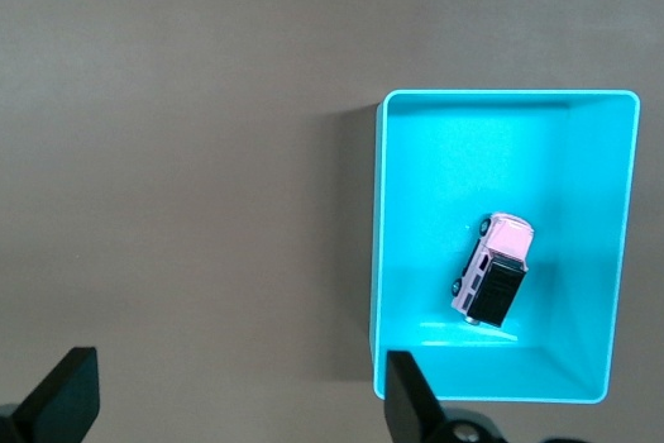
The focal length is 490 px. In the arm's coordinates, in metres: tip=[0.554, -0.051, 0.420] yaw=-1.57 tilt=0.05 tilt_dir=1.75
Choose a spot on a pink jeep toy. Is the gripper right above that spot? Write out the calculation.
Pink jeep toy: pixel (492, 270)
Spot straight below the gripper: (284, 189)
Offset right in the image ≈ 0.225 m
Offset up in the image ≈ -0.084 m
Image right, in the arm's axes = (cos(yaw), sin(yaw)) = (cos(-1.57), sin(-1.57)) = (0.001, -1.000)
Image up, in the arm's axes = (-sin(yaw), cos(yaw)) = (1.000, 0.001)
Move = offset right · image right + offset up · image up = 0.225 · (0.001, -1.000) + (-0.084) · (1.000, 0.001) = (-0.084, -0.225) m
New position = tip + move = (0.554, -0.051) + (-0.084, -0.225) = (0.470, -0.276) m
Distance to move = √((-0.084)² + (-0.225)²) = 0.240 m
Lined up (within 0.02 m)? 0.240 ≥ 0.02, so no
